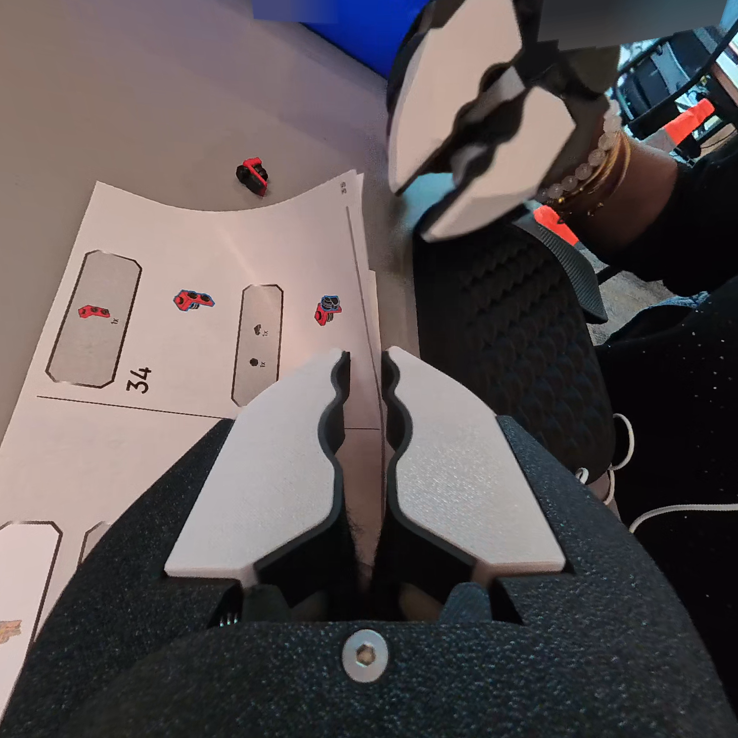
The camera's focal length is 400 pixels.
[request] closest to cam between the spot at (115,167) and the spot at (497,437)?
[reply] the spot at (497,437)
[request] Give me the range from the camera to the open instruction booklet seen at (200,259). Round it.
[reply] 17 cm
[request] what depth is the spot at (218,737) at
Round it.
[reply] 4 cm
